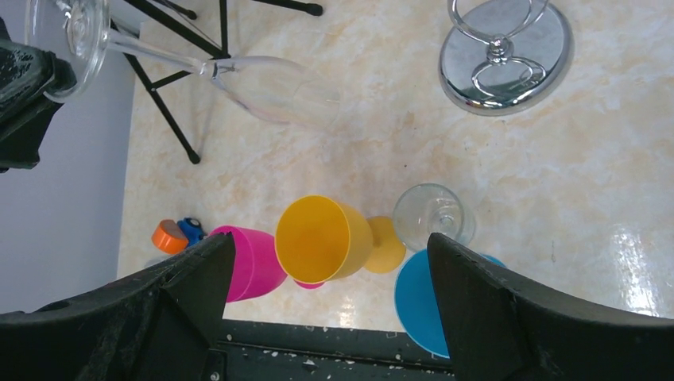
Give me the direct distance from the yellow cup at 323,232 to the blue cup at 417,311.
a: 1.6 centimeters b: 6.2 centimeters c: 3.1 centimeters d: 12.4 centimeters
d: 12.4 centimeters
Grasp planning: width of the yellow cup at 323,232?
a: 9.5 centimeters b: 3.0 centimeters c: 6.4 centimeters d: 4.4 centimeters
a: 9.5 centimeters
